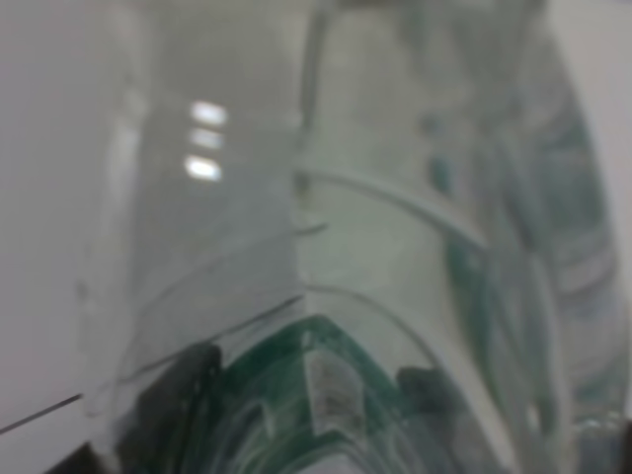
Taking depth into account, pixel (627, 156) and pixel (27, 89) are 23.3 centimeters apart.
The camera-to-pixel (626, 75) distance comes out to 22.3 centimeters.
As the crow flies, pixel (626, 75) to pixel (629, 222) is 5.6 centimeters.
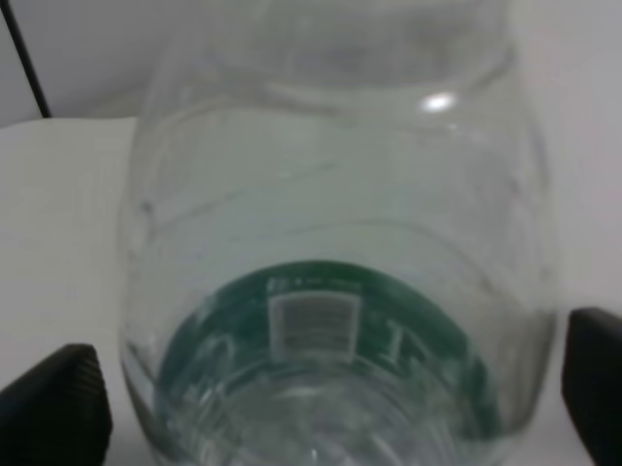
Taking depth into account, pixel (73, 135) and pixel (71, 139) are 0.3 centimeters apart.
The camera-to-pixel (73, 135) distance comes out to 24.9 centimeters.
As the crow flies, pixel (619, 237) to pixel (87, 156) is 20.3 centimeters.
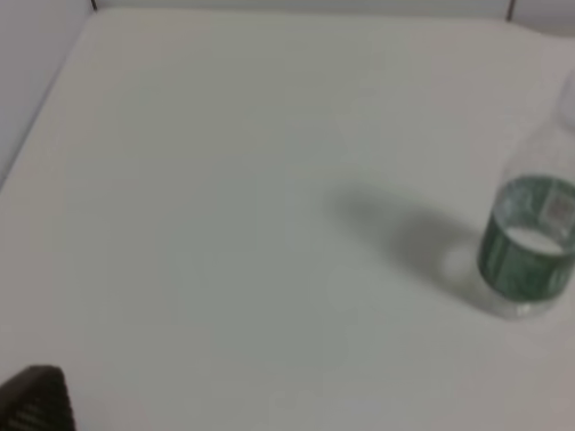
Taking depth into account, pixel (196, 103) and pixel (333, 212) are 17.6 centimeters apart.
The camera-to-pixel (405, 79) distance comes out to 61.8 centimeters.
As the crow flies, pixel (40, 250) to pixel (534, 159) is 32.7 centimeters.
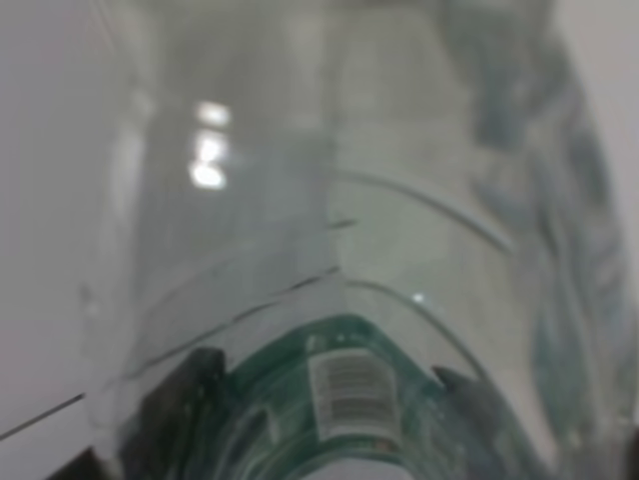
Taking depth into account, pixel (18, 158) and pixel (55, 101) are 2.6 centimeters apart.
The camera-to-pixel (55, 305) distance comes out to 24.3 centimeters.
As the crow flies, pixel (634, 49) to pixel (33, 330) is 24.1 centimeters.
